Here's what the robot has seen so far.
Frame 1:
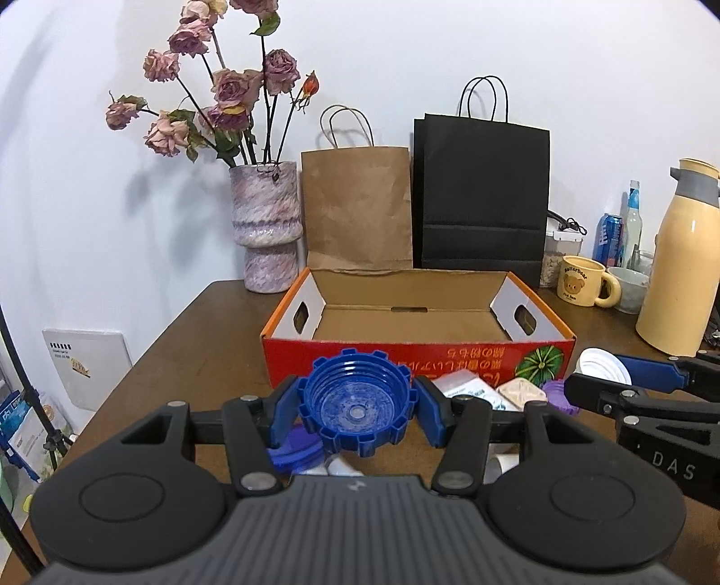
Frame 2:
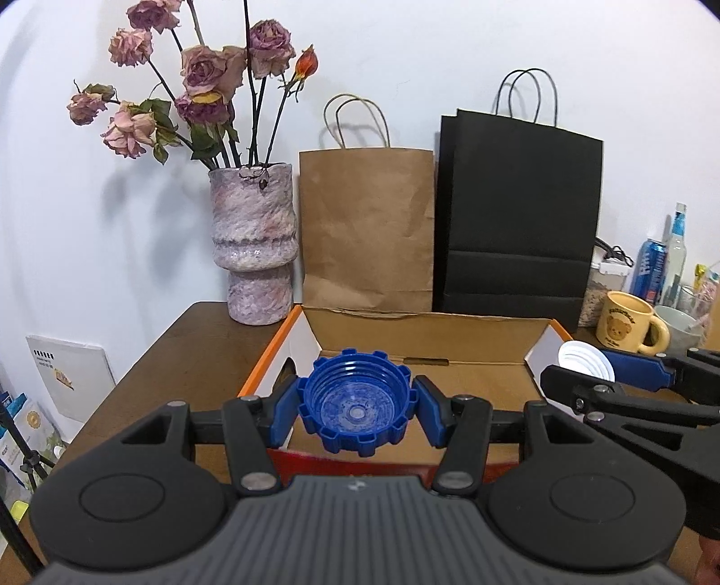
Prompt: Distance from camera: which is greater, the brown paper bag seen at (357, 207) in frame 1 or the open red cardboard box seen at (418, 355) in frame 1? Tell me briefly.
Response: The brown paper bag is further.

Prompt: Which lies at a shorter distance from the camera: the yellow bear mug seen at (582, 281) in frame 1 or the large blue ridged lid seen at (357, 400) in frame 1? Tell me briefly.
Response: The large blue ridged lid, by the look of it.

